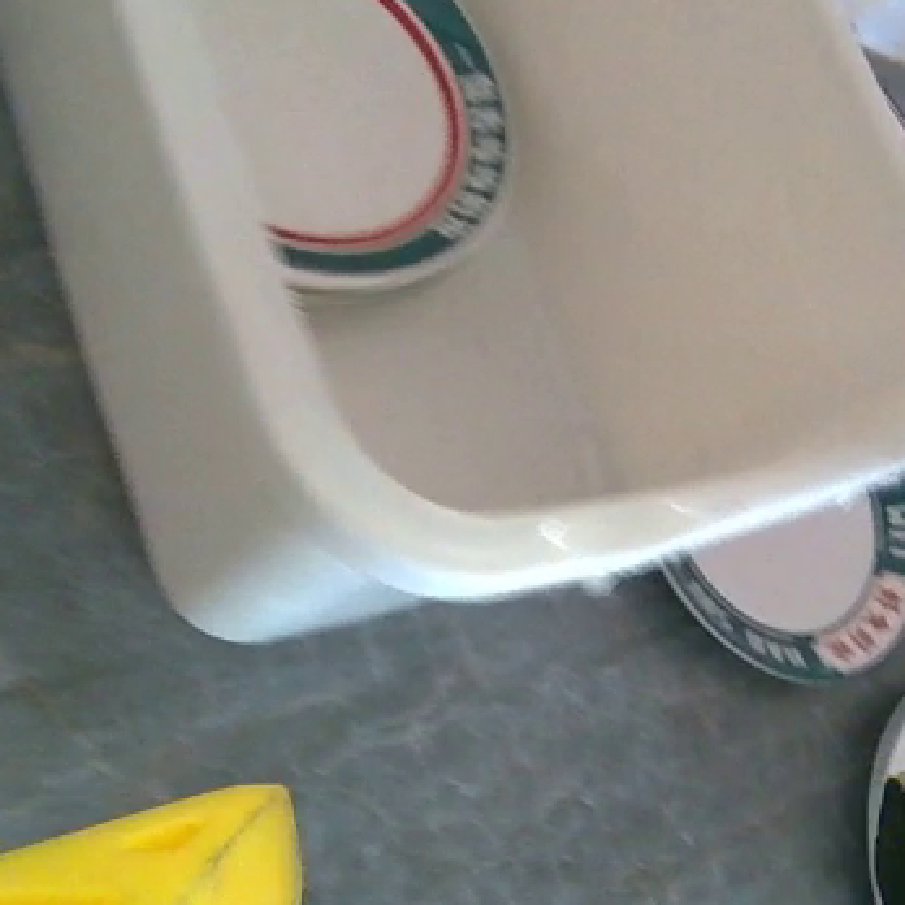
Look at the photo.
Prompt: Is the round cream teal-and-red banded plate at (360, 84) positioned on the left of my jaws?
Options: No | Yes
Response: Yes

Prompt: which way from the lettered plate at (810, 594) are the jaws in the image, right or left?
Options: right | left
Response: left

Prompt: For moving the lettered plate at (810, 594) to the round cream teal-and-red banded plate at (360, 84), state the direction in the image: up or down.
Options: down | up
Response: up

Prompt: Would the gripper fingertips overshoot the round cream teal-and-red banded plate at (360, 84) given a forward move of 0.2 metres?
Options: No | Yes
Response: No

